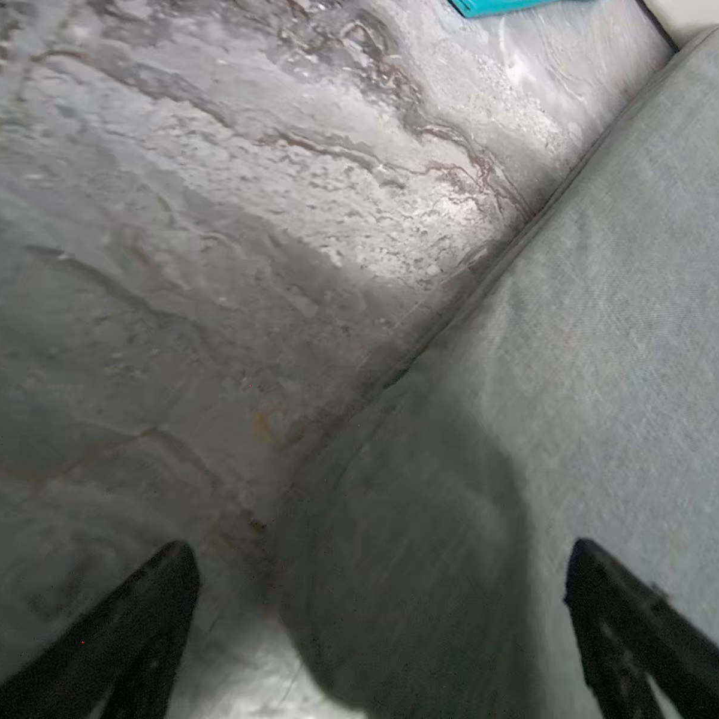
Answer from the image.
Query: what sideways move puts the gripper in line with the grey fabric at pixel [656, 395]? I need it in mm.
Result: 101 millimetres to the right
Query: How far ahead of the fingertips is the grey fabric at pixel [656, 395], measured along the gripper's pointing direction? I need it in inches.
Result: 2.5 inches
